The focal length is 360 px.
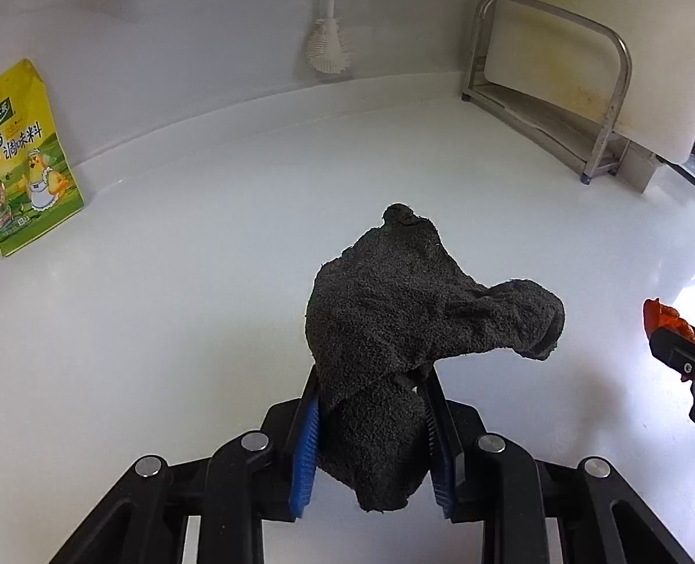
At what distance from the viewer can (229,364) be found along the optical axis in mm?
187

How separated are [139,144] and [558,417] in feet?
1.36

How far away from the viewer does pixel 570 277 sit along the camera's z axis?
224 mm

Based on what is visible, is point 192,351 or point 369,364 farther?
point 192,351

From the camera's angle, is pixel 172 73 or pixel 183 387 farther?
pixel 172 73

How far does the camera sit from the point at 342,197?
0.28 meters

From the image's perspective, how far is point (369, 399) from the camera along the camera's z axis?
0.10 metres

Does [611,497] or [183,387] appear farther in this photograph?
[183,387]

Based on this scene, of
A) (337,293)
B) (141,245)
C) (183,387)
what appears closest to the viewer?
(337,293)

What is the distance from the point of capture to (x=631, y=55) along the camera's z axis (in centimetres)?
19.7

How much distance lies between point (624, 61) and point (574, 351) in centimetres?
26.5

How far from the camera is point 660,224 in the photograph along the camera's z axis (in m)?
0.27

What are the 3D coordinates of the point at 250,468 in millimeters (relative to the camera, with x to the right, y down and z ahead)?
(-22, 40, 68)

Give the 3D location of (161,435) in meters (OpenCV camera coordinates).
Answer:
(-0.100, 0.080, 0.158)

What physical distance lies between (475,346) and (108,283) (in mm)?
252

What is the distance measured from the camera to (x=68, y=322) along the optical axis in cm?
20.2

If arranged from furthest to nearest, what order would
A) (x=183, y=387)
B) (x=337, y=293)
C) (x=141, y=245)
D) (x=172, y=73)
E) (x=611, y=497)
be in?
(x=172, y=73)
(x=141, y=245)
(x=183, y=387)
(x=337, y=293)
(x=611, y=497)

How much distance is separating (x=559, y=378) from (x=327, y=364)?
0.492ft

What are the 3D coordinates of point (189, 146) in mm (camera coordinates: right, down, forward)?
(-165, -138, 324)

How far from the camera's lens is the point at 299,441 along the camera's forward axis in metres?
0.08

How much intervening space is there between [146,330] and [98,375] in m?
0.04

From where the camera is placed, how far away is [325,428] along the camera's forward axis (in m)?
0.10

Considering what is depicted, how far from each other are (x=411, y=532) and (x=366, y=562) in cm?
2.5
